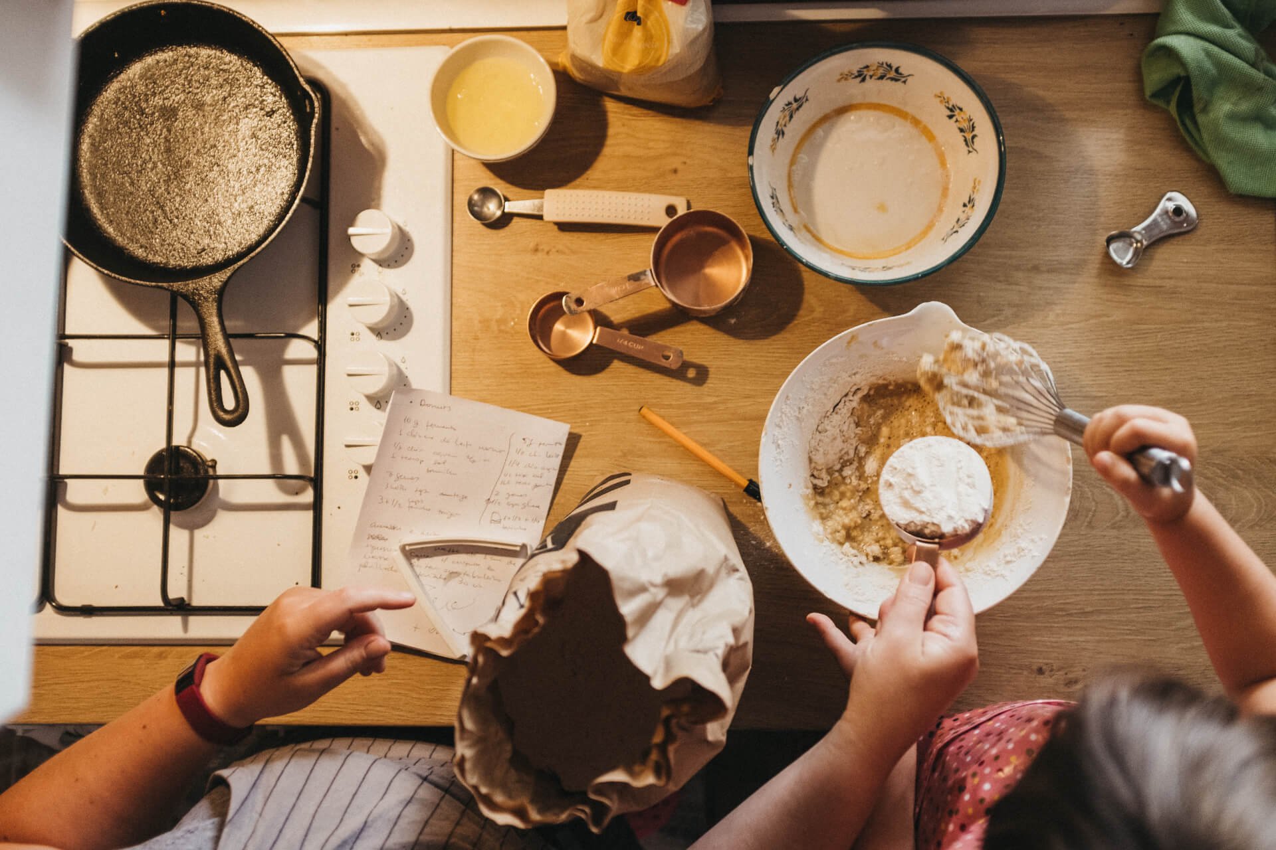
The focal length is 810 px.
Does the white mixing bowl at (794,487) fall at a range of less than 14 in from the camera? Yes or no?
No
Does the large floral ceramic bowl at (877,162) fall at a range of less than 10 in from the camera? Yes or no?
No
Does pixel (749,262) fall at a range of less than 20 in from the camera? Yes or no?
No
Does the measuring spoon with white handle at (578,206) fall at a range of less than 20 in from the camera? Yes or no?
No
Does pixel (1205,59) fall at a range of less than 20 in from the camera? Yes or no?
No
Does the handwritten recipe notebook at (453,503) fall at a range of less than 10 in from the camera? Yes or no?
No
